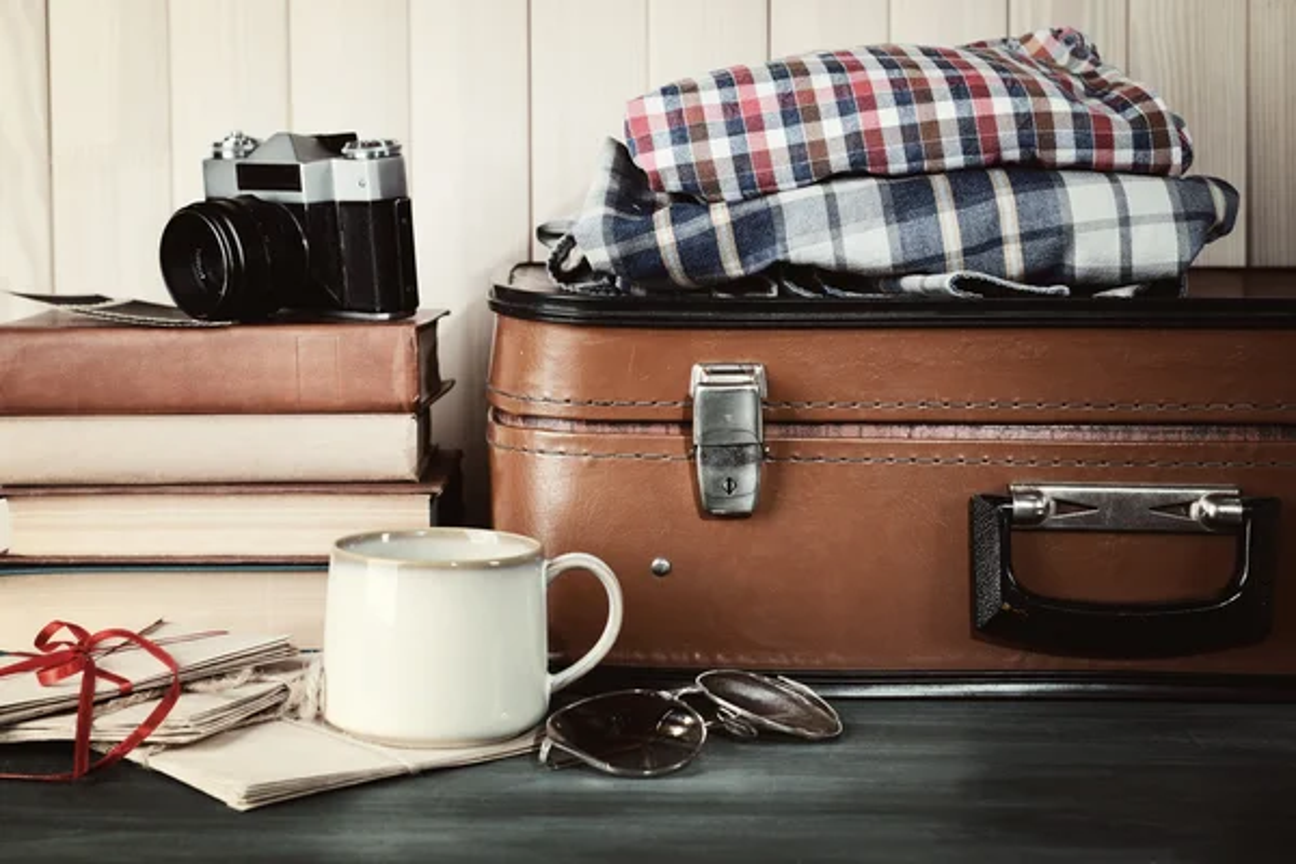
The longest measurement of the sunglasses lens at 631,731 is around 6.3cm.
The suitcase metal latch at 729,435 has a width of 2.9cm.
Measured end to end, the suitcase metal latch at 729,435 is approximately 6.4cm.
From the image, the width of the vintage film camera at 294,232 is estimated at 12.2cm.
